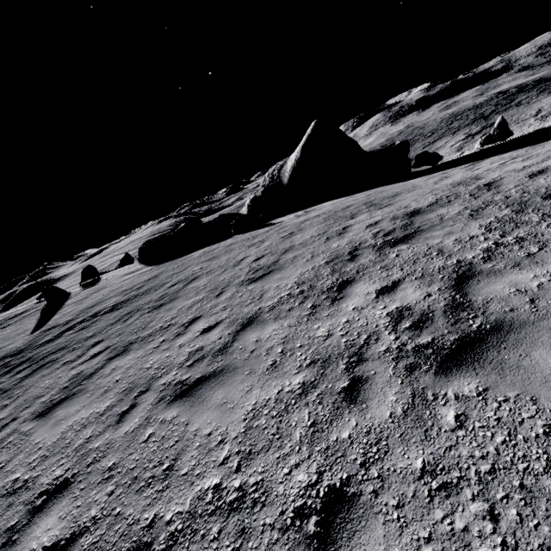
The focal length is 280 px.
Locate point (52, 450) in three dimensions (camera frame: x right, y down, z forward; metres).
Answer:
(-3.93, 3.10, 4.87)

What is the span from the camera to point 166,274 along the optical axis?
47.1 ft

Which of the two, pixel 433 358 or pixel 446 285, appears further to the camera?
pixel 446 285

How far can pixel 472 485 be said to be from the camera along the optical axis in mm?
2170

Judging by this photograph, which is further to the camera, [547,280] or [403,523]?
[547,280]

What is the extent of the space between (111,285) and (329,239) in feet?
49.8

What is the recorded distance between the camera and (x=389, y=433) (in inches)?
109

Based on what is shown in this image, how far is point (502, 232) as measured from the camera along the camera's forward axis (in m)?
5.24

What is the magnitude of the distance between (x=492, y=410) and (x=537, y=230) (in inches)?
157

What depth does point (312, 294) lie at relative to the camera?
6.10 meters

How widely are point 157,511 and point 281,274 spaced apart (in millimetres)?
5729

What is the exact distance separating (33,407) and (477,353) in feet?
30.5

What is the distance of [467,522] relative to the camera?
6.57 feet

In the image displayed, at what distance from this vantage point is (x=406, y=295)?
4676 mm

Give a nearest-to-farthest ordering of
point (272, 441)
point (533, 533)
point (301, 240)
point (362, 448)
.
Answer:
1. point (533, 533)
2. point (362, 448)
3. point (272, 441)
4. point (301, 240)

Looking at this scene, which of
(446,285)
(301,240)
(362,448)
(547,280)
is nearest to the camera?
(362,448)

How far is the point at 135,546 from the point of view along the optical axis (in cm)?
282

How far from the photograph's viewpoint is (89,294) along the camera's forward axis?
17922 mm

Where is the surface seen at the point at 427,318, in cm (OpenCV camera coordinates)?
(219, 63, 397)

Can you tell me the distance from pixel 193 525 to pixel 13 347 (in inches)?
622

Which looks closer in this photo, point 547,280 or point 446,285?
point 547,280

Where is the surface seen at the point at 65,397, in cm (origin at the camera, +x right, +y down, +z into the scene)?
(-500, 289, 654)

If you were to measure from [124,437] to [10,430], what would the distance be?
4.05 metres
